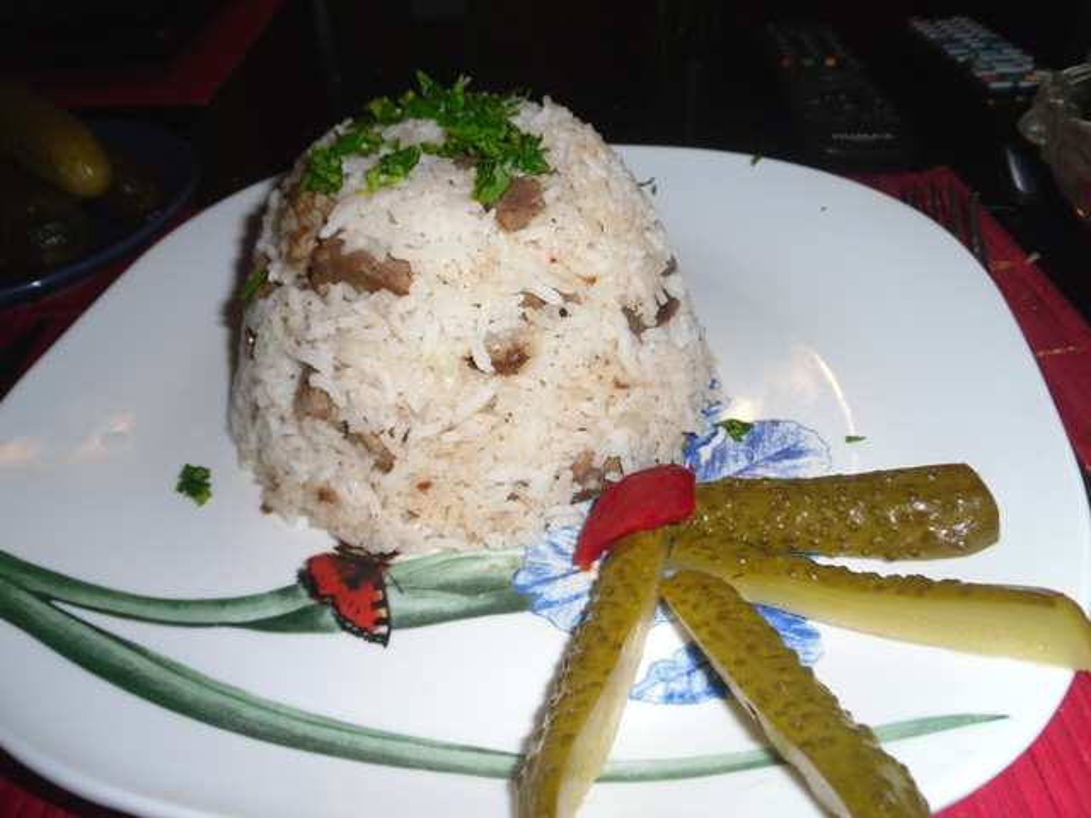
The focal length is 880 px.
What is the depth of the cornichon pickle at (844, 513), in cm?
20.9
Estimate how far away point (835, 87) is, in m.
0.438
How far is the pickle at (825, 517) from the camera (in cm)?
20.9
